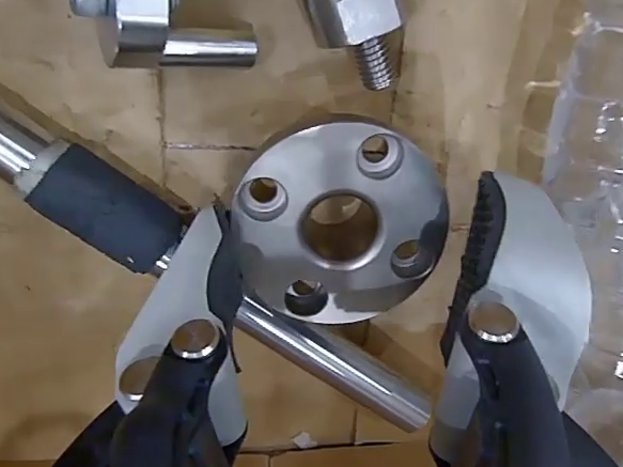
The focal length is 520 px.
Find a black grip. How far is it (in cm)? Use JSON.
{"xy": [90, 198], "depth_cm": 12.1}
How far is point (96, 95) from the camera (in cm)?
12.6
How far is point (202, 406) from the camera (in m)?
0.075
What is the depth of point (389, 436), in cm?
18.8
